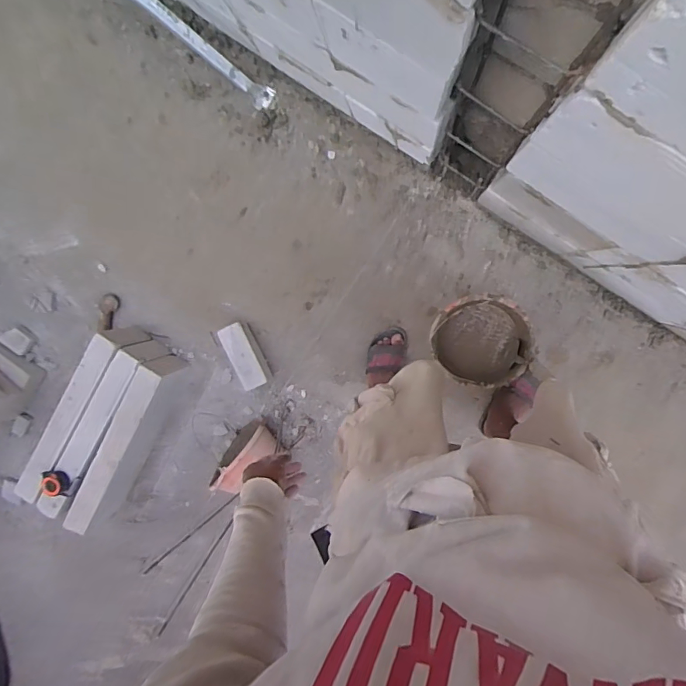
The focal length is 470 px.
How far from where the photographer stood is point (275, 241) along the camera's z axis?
1.458m

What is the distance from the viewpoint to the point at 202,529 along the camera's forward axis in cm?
163.7

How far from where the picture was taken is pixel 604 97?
0.510 m

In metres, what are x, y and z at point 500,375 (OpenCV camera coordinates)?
(0.438, 0.090, 1.307)

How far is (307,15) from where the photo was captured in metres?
0.854

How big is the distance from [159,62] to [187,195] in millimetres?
396

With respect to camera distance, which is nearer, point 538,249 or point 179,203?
point 538,249

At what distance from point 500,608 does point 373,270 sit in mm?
1166

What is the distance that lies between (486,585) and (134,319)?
1.473 metres

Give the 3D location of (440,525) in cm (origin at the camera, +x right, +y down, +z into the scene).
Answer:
(7.5, 14.0, 36.1)

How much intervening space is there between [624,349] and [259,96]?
51.31 inches

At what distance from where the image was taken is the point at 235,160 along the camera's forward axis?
1.466 m

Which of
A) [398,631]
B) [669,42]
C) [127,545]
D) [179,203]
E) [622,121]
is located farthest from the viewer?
[127,545]

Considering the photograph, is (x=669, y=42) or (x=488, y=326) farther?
(x=488, y=326)

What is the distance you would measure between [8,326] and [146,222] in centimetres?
59.8

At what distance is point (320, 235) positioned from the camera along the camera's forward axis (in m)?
1.436

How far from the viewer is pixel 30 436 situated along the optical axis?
1.613m

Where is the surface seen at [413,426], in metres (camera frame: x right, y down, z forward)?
(0.098, 0.117, 0.656)

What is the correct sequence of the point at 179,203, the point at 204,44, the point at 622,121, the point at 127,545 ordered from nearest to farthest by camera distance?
the point at 622,121 < the point at 204,44 < the point at 179,203 < the point at 127,545

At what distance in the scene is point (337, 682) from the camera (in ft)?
0.746

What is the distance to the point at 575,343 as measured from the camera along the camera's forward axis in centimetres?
136.3

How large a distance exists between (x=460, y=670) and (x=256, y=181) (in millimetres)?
1411

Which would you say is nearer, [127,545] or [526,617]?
[526,617]
